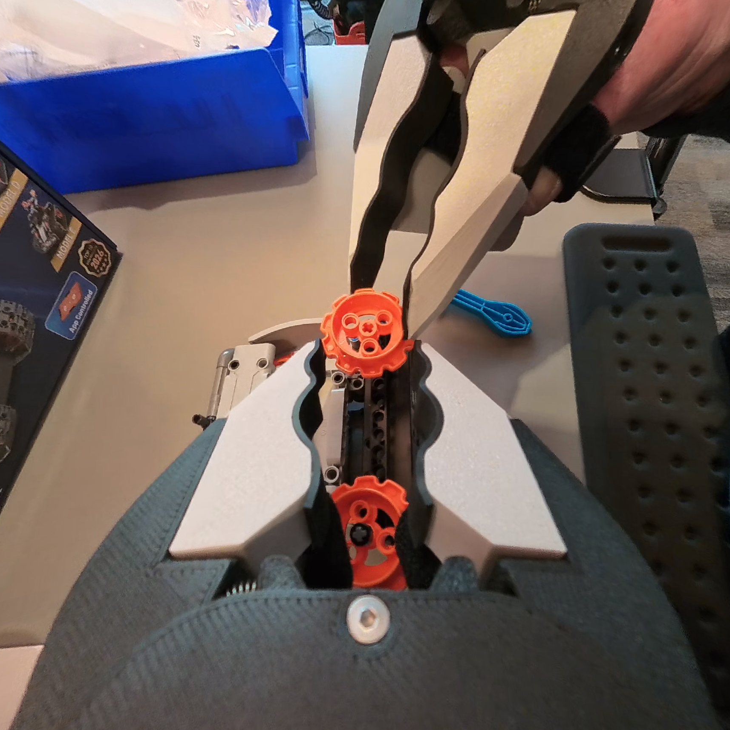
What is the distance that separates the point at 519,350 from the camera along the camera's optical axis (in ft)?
0.900

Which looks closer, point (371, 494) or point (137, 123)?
point (371, 494)

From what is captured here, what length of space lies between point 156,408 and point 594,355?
0.343m

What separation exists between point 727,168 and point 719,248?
1.508ft

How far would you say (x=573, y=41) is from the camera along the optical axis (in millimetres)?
97

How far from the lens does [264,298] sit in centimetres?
31.0

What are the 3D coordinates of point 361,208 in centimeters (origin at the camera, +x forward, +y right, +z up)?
(14.5, -0.1, 6.4)

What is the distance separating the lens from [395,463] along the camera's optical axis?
0.154m

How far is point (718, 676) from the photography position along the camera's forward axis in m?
0.175

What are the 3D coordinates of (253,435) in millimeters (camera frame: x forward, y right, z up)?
(87, -28, -18)

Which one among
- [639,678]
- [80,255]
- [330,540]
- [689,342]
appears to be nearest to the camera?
[639,678]

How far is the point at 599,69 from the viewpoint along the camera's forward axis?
0.095 m

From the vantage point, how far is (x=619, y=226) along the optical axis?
289 millimetres

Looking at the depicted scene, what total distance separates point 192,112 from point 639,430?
0.426m

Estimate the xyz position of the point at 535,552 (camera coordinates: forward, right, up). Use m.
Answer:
(0.059, 0.031, -0.034)

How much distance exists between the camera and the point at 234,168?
36.3 cm

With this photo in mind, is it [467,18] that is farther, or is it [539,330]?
[539,330]

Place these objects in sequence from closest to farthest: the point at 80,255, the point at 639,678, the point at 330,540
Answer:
the point at 639,678, the point at 330,540, the point at 80,255

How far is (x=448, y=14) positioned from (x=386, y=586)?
196 mm

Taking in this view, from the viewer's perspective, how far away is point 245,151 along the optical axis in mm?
345

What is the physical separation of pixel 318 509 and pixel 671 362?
28.7cm

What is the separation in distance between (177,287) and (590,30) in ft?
1.063

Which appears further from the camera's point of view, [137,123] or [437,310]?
[137,123]
